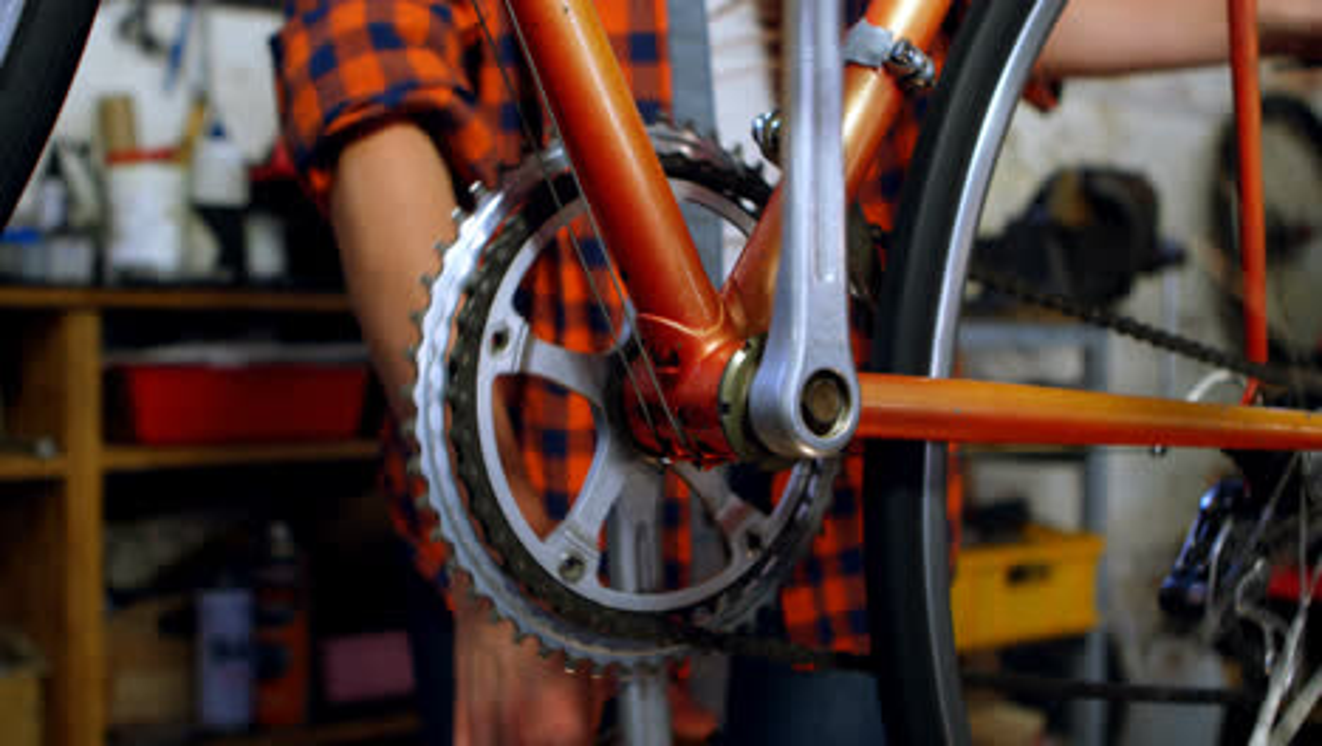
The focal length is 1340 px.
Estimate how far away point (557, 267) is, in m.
0.663
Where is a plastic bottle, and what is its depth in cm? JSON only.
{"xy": [281, 631], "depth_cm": 134.2}
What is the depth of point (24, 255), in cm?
122.9
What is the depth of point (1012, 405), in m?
0.644
